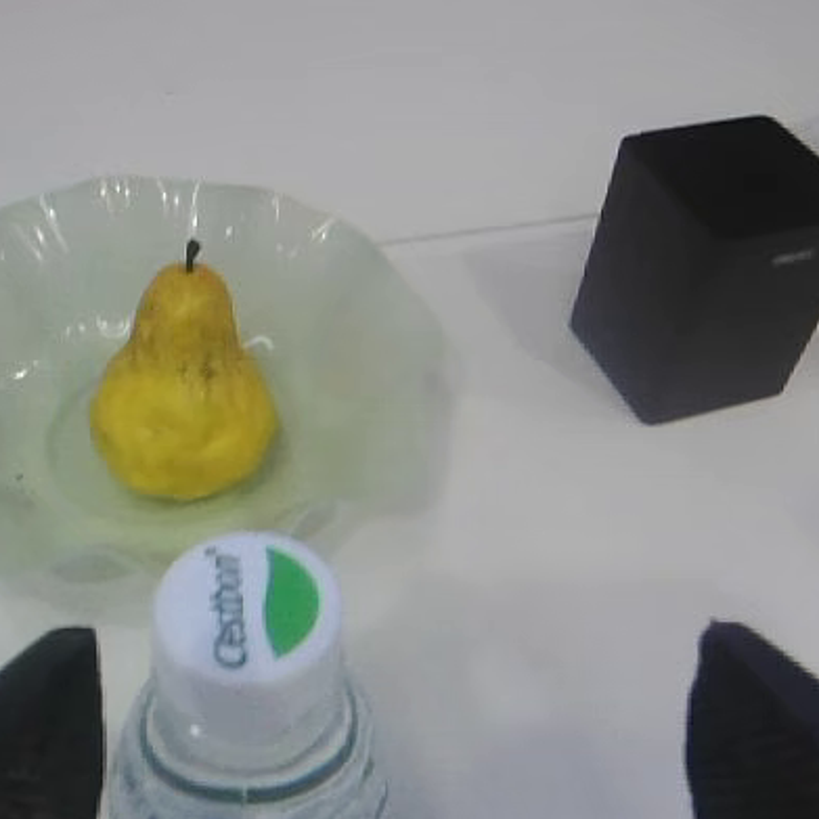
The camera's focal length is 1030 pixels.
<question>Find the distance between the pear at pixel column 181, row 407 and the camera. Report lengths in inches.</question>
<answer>14.2 inches</answer>
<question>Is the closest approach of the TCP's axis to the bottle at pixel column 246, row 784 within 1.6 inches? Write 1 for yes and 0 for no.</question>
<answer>0</answer>
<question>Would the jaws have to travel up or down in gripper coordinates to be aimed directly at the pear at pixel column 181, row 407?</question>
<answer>Down</answer>
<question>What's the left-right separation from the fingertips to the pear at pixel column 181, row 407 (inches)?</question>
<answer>Left 2.9 inches</answer>
